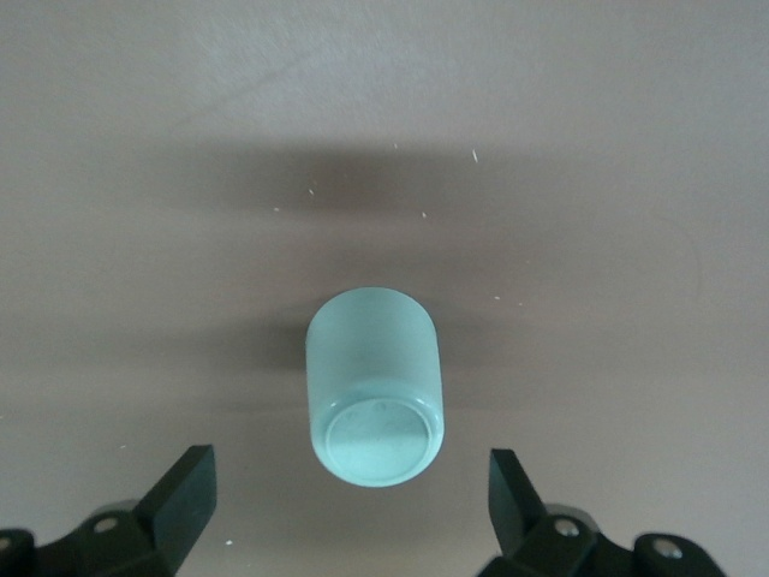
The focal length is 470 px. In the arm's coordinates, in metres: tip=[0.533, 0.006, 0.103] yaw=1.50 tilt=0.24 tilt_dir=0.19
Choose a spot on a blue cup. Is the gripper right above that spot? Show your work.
Blue cup: pixel (375, 397)
Where the gripper would land: (356, 417)
Gap right in the picture ≈ 0.007 m
Gap up in the picture ≈ 0.009 m
Picture right, in the arm's axes = (cos(yaw), sin(yaw)) = (cos(1.50), sin(1.50)) = (0.071, 0.997)
Picture up, in the arm's axes = (-sin(yaw), cos(yaw)) = (-0.997, 0.071)
Move = gap right * picture right + gap up * picture up = 0.007 * (0.071, 0.997) + 0.009 * (-0.997, 0.071) = (-0.008, 0.008) m
New position = tip + move = (0.533, 0.006) + (-0.008, 0.008) = (0.525, 0.014) m
Distance to move = sqrt((-0.008)^2 + 0.008^2) = 0.011 m
Lined up (within 0.02 m)? 0.011 < 0.02, so yes
